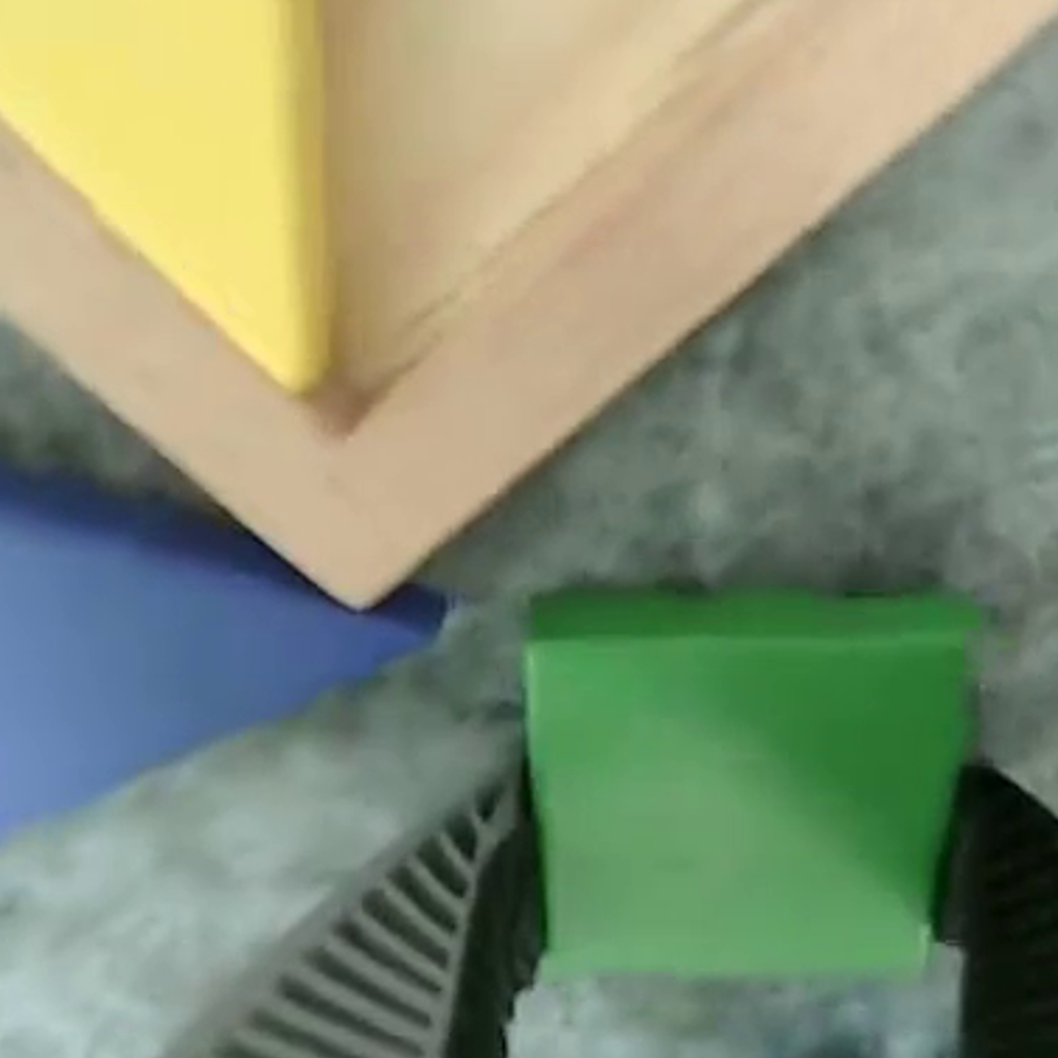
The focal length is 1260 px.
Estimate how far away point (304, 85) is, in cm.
8.1
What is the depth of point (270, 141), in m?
0.080
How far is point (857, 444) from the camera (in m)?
0.101
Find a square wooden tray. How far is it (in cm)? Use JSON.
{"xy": [582, 144], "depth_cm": 8.7}
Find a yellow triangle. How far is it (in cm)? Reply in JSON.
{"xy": [155, 74], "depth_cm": 7.7}
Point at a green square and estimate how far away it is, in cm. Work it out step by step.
Location: (742, 756)
Opposite edges: (534, 784), (952, 784)
Apparent size = 952 - 534 = 418 px
Physical size ≈ 3.6 cm
Distance = focal length · physical size / apparent size = 1260 · 3.6 / 418 = 10.9 cm
